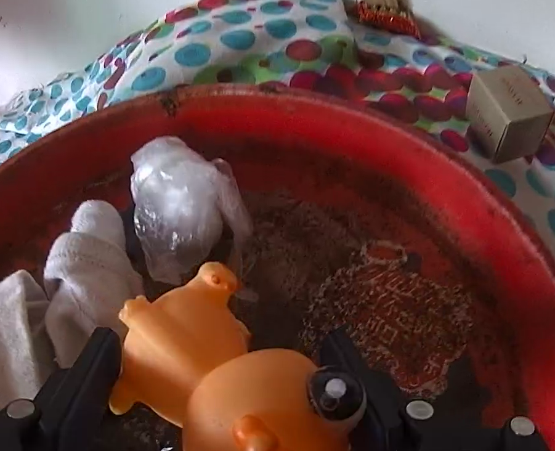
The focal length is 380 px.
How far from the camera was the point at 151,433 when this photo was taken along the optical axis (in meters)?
0.12

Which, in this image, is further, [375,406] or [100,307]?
[100,307]

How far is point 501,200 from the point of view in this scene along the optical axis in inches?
6.15

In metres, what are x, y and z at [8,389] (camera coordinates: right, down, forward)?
(-0.095, 0.060, 0.102)

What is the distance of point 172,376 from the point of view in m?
0.09

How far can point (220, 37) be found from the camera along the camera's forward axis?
0.812 ft

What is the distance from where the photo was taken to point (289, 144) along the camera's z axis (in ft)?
0.67

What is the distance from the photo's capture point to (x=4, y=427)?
0.05 m

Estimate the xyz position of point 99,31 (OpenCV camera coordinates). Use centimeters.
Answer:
(-21.9, -25.3, 40.1)

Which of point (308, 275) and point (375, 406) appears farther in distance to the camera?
point (308, 275)

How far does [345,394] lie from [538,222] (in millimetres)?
194

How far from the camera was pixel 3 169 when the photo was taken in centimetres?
15.8

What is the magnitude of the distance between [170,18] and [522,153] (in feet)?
0.96

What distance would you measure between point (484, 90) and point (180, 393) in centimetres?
23.2

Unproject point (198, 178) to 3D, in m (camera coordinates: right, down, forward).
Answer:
(-0.031, -0.019, 0.149)

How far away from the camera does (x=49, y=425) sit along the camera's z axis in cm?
5.9

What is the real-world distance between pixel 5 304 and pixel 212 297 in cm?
7.9

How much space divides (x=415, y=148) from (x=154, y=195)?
125mm

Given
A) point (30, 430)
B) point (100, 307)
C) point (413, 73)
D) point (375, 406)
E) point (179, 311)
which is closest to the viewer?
point (30, 430)

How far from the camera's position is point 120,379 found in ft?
0.31

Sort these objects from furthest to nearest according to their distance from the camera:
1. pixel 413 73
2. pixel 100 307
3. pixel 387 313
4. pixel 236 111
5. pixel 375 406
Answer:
pixel 413 73 > pixel 236 111 > pixel 387 313 > pixel 100 307 > pixel 375 406

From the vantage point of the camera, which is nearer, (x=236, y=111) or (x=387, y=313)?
(x=387, y=313)

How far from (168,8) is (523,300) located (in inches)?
16.68
